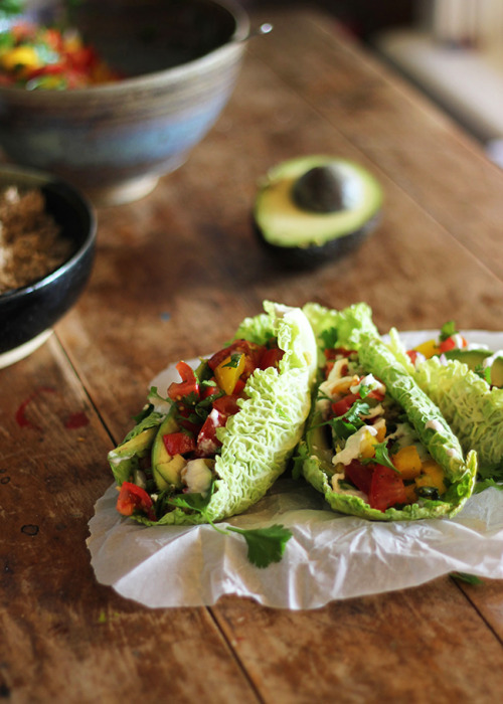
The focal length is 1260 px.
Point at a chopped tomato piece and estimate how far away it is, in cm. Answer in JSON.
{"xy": [241, 349], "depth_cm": 66.5}
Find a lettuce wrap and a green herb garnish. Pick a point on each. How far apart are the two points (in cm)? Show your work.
Lettuce wrap: at (221, 426), depth ≈ 62.8 cm
Green herb garnish: at (254, 538), depth ≈ 61.0 cm
Gap across the image ≈ 5.5 cm
Depth gap = 62.8 - 61.0 = 1.8 cm
Distance = sqrt(gap across the image^2 + depth gap^2) = sqrt(5.5^2 + 1.8^2) = 5.8 cm
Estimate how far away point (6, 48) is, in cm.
92.6
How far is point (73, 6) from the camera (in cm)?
101.8
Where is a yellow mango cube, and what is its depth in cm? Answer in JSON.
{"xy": [229, 372], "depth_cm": 64.5}
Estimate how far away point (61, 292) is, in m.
0.741
